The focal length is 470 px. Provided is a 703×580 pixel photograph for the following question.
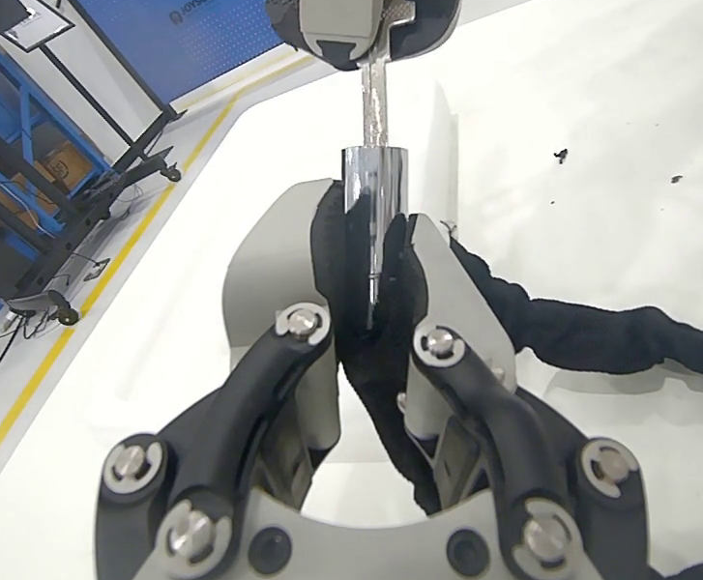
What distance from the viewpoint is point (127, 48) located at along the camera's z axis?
3.336 metres

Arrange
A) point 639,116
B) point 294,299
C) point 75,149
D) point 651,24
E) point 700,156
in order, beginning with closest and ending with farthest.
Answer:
1. point 294,299
2. point 700,156
3. point 639,116
4. point 651,24
5. point 75,149

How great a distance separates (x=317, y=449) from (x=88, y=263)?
2.724 m

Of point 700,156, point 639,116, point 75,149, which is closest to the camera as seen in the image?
point 700,156

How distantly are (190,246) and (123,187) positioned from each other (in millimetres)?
2665

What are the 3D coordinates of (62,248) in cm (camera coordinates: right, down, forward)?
(-142.8, -20.1, 231.2)

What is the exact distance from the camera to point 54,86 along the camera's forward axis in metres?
2.899

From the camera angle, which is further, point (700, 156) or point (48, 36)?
point (48, 36)

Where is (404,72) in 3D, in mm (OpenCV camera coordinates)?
(62, -255, 514)

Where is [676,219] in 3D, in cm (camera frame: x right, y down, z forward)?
(17.2, -3.6, 23.0)

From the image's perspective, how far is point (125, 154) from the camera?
3182mm

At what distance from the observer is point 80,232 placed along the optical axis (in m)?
2.450

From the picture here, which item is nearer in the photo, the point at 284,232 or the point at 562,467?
the point at 562,467

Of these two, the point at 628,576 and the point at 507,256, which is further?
the point at 507,256

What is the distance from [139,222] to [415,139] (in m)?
2.473

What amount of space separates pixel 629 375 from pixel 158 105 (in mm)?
4186

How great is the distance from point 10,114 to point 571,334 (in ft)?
10.640

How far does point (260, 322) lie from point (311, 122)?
38.4 centimetres

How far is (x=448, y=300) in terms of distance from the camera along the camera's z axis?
10.1 centimetres

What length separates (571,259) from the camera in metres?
0.247

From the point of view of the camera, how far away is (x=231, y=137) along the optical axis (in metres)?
0.618

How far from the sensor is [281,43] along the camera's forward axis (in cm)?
316.6

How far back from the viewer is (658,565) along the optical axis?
0.154 m
